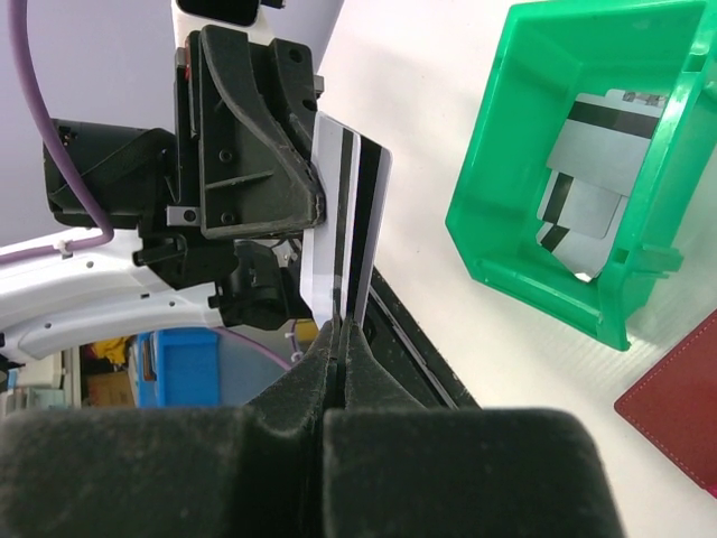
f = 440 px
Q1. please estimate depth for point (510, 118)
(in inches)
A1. 11.4 inches

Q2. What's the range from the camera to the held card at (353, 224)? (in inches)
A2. 5.6 inches

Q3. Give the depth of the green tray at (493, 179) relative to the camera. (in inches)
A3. 11.8 inches

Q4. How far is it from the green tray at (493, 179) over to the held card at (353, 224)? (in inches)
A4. 7.4 inches

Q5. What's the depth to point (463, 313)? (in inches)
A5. 15.2 inches

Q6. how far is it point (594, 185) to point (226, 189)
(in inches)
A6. 9.4 inches

